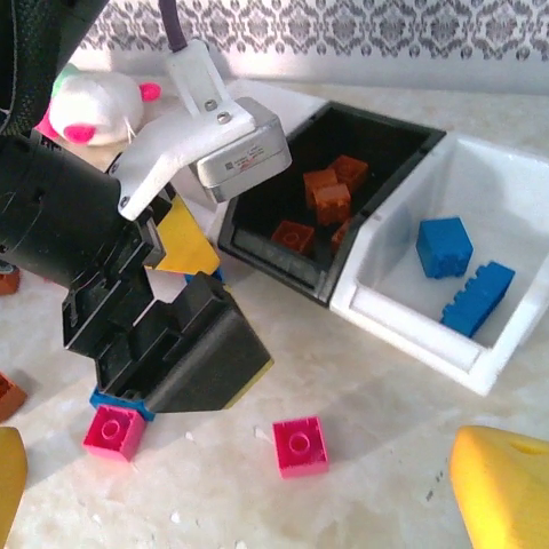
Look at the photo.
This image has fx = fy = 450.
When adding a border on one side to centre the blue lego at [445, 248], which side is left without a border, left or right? left
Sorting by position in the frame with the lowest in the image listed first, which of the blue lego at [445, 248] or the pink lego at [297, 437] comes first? the pink lego
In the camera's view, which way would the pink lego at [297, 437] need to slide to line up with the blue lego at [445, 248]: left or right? right
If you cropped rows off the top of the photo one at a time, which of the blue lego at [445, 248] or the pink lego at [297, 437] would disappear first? the blue lego
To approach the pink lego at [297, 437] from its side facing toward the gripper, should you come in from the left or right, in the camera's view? left
